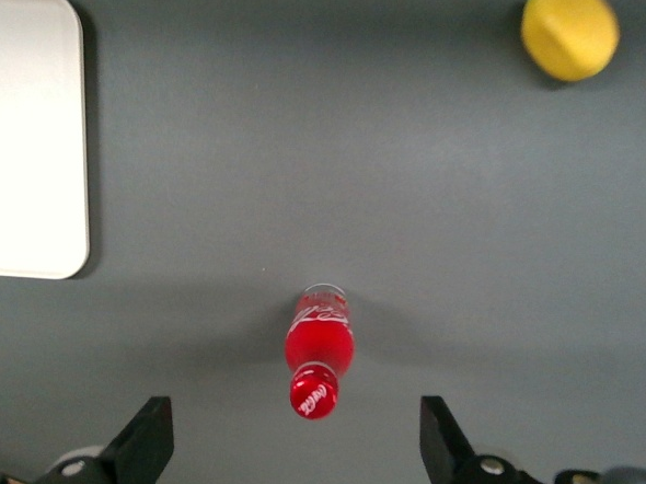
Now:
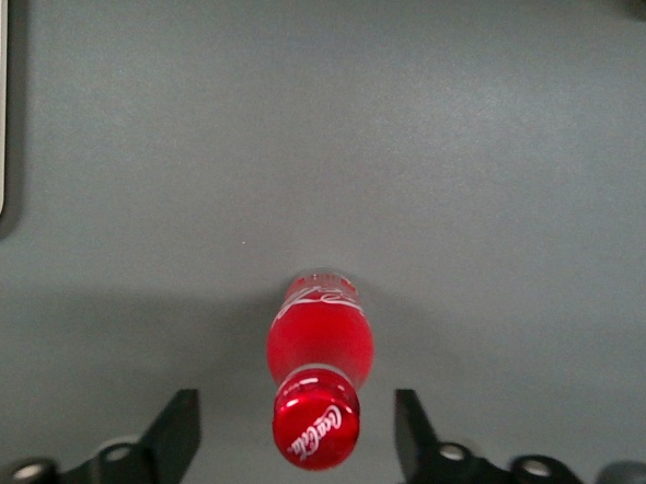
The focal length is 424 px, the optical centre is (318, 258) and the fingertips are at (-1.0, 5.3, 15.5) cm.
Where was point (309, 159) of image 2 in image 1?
[310, 206]
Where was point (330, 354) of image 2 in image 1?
[321, 355]
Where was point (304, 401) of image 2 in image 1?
[306, 383]
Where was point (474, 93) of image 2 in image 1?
[427, 149]
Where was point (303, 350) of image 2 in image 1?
[306, 353]
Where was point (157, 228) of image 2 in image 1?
[199, 260]
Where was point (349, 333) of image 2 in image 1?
[335, 341]
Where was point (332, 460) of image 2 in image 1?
[322, 413]
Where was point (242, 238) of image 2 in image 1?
[262, 265]
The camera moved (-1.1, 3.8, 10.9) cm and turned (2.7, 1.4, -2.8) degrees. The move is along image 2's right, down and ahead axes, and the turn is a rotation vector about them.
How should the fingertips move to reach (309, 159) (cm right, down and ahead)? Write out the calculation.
In image 1: (310, 206)
Lens distortion: small
Without the rotation = (310, 206) rotated by (-2.7, -1.4, 2.8) degrees = (302, 226)
Shift in y = 226 - 159 = 67 px
Pixels from centre = 226 - 258 = -32 px
Depth = (focal length × move down - pixels from centre × move ahead) / shift = (424 × 3.8 - (-32) × 10.9) / 67 = (1611.2 - (-348.8)) / 67 = 1960 / 67 = 29.3 cm
Right of the camera = (x - centre x) × depth / focal length = (309 - 318) × 29.3 / 424 = -0.6 cm
Down from the camera = (y - centre y) × depth / focal length = (159 - 258) × 29.3 / 424 = -6.8 cm
Offset = (right, down, depth) - fingertips = (-0.6, -6.8, 29.3) - (-1.0, 5.3, 15.5) = (0.4, -12.1, 13.8) cm
Between the fingers? no
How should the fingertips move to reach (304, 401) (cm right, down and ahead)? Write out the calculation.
In image 1: (306, 383)
Lens distortion: small, but there's too little parallax to triangulate reliably
Estimated depth ≈ 13.6 cm
Right of the camera = (x - centre x) × depth / focal length = (304 - 318) × 13.6 / 424 = -0.4 cm
Down from the camera = (y - centre y) × depth / focal length = (401 - 258) × 13.6 / 424 = 4.6 cm
Offset = (right, down, depth) - fingertips = (-0.4, 4.6, 13.6) - (-1.0, 5.3, 15.5) = (0.6, -0.7, -1.9) cm
Between the fingers? yes
